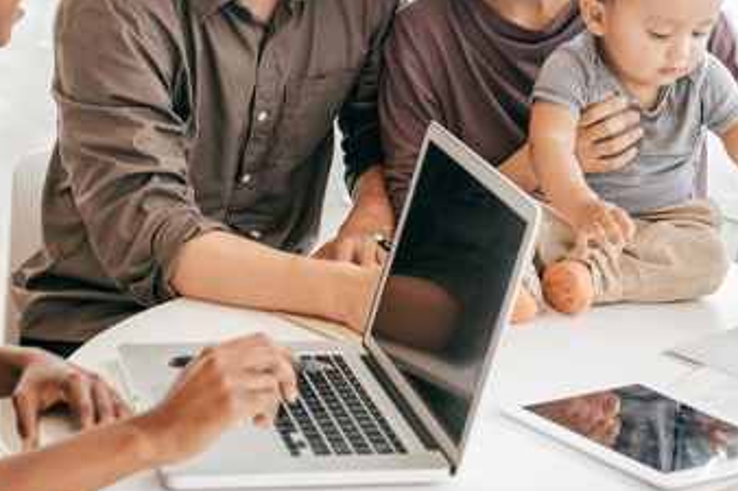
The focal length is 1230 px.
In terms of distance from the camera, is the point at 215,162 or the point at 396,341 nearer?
the point at 396,341

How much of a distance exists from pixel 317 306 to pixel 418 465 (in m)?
0.42

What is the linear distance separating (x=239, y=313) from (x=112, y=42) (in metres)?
0.44

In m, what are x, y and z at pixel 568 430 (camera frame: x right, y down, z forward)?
(0.18, 0.17, 1.19)

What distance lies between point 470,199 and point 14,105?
460 centimetres

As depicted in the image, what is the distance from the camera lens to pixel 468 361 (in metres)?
1.10

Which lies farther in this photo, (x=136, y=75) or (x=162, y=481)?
(x=136, y=75)

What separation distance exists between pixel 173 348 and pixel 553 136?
2.04ft

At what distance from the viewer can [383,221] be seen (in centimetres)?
185

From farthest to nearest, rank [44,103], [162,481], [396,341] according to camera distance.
1. [44,103]
2. [396,341]
3. [162,481]

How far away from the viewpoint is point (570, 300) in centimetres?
151

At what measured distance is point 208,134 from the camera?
6.08ft

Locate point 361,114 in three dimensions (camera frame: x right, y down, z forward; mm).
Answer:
(-13, -214, 2014)

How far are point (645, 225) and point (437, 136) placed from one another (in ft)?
1.49

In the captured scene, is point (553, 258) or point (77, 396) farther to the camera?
point (553, 258)

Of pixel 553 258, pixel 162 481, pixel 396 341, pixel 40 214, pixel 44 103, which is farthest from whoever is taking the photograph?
pixel 44 103

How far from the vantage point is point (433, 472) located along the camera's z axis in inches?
43.1

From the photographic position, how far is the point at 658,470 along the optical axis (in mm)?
1122

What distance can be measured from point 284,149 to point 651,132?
55cm

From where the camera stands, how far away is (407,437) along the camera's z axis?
116 cm

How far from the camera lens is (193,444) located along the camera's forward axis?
1019mm

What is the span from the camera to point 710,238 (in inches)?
63.2

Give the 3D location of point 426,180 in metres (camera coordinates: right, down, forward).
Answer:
(0.06, -0.07, 1.33)
